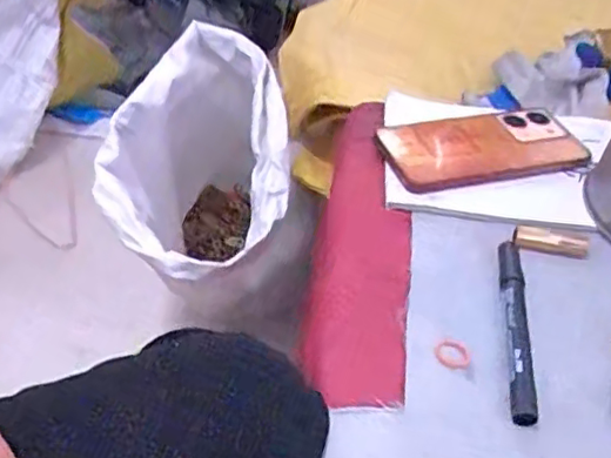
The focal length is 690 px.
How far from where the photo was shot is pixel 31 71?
1036 millimetres

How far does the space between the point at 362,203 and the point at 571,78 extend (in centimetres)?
36.6

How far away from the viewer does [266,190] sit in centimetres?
68.6

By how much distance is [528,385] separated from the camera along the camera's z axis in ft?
1.24

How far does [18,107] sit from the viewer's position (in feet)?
3.43

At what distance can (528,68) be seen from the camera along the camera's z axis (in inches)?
27.88

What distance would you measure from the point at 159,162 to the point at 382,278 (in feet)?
1.31

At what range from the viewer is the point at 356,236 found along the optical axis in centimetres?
47.2

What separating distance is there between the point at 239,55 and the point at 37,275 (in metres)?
0.49

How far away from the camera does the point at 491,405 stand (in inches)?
14.79

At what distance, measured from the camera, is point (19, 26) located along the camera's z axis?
1.01m

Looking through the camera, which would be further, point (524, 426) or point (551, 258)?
point (551, 258)

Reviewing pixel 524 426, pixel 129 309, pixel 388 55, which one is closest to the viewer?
pixel 524 426

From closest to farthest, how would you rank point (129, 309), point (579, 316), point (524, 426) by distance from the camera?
1. point (524, 426)
2. point (579, 316)
3. point (129, 309)

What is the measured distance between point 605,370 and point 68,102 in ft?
3.36

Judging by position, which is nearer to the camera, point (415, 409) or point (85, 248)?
point (415, 409)

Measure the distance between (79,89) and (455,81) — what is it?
2.321ft

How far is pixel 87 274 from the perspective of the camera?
1.00 m

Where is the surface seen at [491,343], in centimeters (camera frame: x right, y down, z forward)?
(10.9, 6.7, 39.9)

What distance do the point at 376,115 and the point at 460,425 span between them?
0.28 meters

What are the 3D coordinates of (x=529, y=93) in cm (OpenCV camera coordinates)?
(24.7, -15.0, 75.6)

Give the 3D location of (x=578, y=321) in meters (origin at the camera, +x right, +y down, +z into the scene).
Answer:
(0.166, 0.056, 0.417)
